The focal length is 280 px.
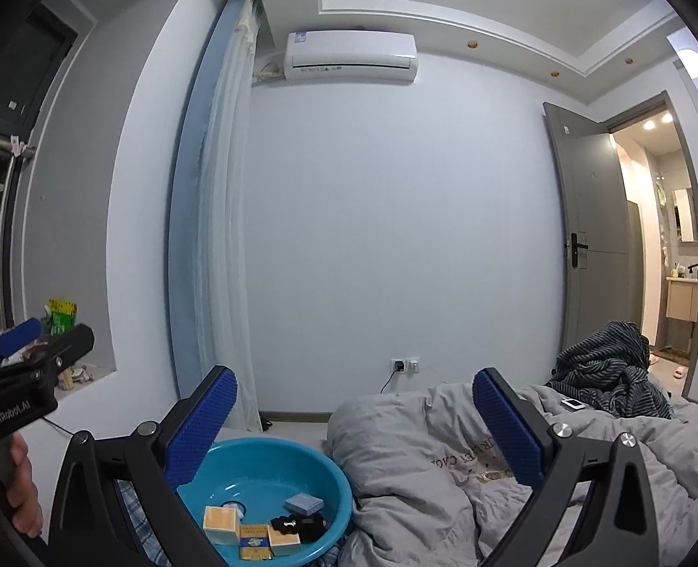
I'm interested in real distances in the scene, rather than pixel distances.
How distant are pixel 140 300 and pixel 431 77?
2.029 meters

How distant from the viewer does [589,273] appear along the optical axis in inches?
55.53

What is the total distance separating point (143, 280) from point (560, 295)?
2296 mm

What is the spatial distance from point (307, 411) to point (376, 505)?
1305 mm

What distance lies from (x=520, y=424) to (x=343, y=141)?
165.1 centimetres

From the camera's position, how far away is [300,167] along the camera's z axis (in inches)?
58.31

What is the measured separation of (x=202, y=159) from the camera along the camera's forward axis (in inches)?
34.07

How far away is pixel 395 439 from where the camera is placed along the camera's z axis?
19.19 inches

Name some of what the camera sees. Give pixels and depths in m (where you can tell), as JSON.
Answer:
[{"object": "blue plastic basin", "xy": [336, 481], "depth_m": 0.420}, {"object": "grey-blue box", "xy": [305, 503], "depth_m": 0.407}, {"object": "grey quilt", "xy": [446, 462], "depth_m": 0.474}, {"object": "door", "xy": [588, 256], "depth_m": 1.405}, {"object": "striped garment", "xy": [606, 380]}]

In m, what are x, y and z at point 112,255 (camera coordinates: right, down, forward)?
(-0.695, -0.083, 0.610)

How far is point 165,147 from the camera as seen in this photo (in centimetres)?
82.7

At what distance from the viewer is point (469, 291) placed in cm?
153.4

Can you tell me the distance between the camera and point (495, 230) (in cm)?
151.8

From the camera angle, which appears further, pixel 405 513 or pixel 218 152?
pixel 218 152

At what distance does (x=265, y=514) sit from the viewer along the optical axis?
1.299 feet

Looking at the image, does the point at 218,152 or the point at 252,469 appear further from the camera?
the point at 218,152

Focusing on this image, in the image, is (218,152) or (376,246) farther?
(376,246)

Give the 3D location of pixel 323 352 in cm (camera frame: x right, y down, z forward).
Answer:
(-14.1, 38.3, 153.6)
